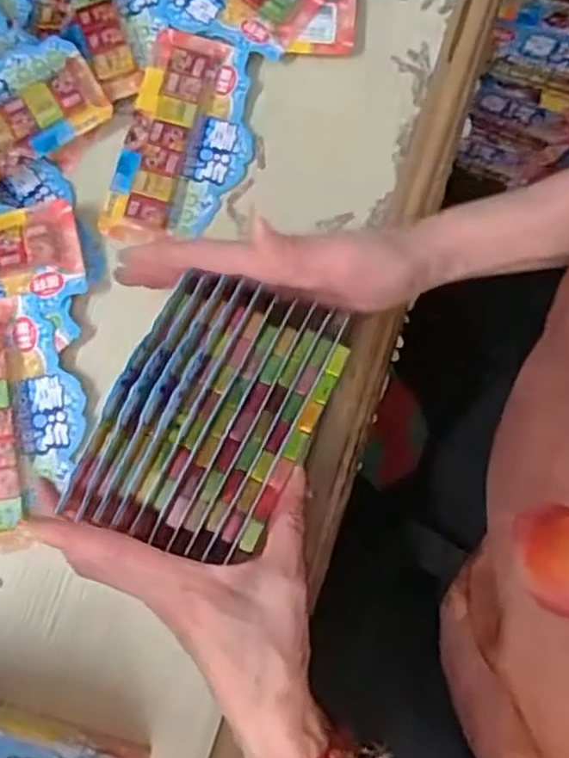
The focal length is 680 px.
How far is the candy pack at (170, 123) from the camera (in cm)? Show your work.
Endpoints: (186, 32), (124, 240)
True size ≈ 13.9 cm
Size in pixels = √((186 - 124)² + (240 - 32)²) = 217 px
Depth = focal length · true size / size in pixels = 680 · 13.9 / 217 = 43.6 cm
